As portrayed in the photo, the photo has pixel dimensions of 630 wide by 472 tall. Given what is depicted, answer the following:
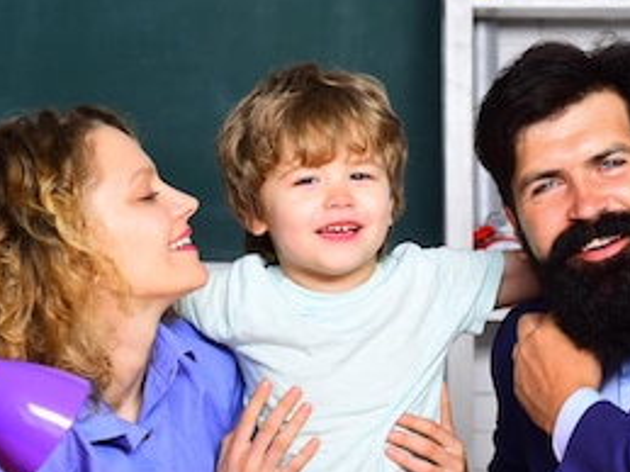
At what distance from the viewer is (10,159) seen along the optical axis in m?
2.44

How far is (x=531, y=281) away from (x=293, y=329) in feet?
1.16

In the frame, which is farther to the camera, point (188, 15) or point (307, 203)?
point (188, 15)

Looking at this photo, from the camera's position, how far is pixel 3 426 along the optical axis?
1.56m

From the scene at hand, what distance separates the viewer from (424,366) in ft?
8.83

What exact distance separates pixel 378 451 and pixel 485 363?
3.66 feet

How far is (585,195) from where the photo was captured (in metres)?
2.52

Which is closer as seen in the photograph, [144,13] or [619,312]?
[619,312]

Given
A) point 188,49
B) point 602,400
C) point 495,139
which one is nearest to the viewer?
point 602,400

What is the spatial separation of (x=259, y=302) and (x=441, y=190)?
1.13 meters

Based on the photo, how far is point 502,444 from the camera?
2658 millimetres

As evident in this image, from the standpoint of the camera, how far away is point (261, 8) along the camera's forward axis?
3.82 metres

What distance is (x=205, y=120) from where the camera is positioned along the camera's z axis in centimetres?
381

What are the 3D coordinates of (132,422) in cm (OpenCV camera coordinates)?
(-24, 24, 247)

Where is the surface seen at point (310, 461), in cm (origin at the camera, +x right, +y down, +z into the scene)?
(-1, 31, 257)

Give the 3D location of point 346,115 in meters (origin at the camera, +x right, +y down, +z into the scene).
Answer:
(0.05, -0.17, 2.71)

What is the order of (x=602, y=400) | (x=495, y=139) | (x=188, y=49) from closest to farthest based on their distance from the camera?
(x=602, y=400)
(x=495, y=139)
(x=188, y=49)

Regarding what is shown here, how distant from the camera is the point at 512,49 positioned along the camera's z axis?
12.4ft

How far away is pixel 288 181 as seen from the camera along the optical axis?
2703 millimetres

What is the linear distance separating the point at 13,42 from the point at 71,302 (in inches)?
61.4

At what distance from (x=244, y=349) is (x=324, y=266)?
0.54ft

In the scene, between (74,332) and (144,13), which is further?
(144,13)

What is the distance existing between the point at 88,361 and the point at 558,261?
2.07 feet
